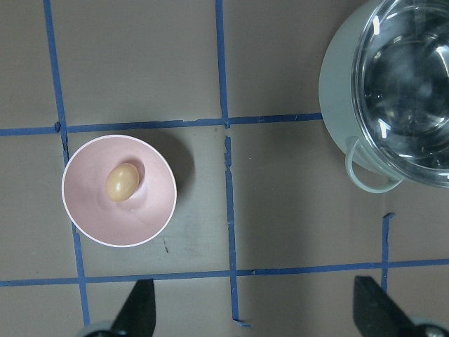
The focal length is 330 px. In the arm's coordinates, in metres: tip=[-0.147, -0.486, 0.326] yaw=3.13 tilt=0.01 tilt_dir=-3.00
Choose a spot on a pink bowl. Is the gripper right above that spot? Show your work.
Pink bowl: pixel (128, 222)
Going straight down, the gripper lands at: (233, 183)
Error right in the picture ≈ -0.154 m
Error up in the picture ≈ -0.050 m
Picture right, in the arm's axes = (cos(yaw), sin(yaw)) = (cos(3.13), sin(3.13)) = (-1.000, 0.012)
Picture up, in the arm's axes = (-sin(yaw), cos(yaw)) = (-0.012, -1.000)
Move = error right × picture right + error up × picture up = -0.154 × (-1.000, 0.012) + (-0.050) × (-0.012, -1.000) = (0.155, 0.048) m
Goal = tip + move = (-0.147, -0.486) + (0.155, 0.048) = (0.008, -0.438) m
Length of the move = √(0.155² + 0.048²) = 0.162 m
Lined up (within 0.02 m)? 0.162 ≥ 0.02, so no
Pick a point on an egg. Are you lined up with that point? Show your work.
Egg: pixel (122, 182)
Going straight down, the gripper lands at: (233, 183)
Error right in the picture ≈ -0.154 m
Error up in the picture ≈ 0.012 m
Picture right, in the arm's axes = (cos(yaw), sin(yaw)) = (cos(3.13), sin(3.13)) = (-1.000, 0.012)
Picture up, in the arm's axes = (-sin(yaw), cos(yaw)) = (-0.012, -1.000)
Move = error right × picture right + error up × picture up = -0.154 × (-1.000, 0.012) + 0.012 × (-0.012, -1.000) = (0.154, -0.014) m
Goal = tip + move = (-0.147, -0.486) + (0.154, -0.014) = (0.007, -0.500) m
Length of the move = √(0.154² + (-0.014)²) = 0.155 m
Lined up (within 0.02 m)? 0.155 ≥ 0.02, so no
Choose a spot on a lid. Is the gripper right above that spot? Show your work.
Lid: pixel (401, 60)
Going straight down, the gripper lands at: (233, 183)
Error right in the picture ≈ 0.221 m
Error up in the picture ≈ 0.165 m
Picture right, in the arm's axes = (cos(yaw), sin(yaw)) = (cos(3.13), sin(3.13)) = (-1.000, 0.012)
Picture up, in the arm's axes = (-sin(yaw), cos(yaw)) = (-0.012, -1.000)
Move = error right × picture right + error up × picture up = 0.221 × (-1.000, 0.012) + 0.165 × (-0.012, -1.000) = (-0.223, -0.162) m
Goal = tip + move = (-0.147, -0.486) + (-0.223, -0.162) = (-0.370, -0.648) m
Length of the move = √((-0.223)² + (-0.162)²) = 0.276 m
Lined up (within 0.02 m)? 0.276 ≥ 0.02, so no
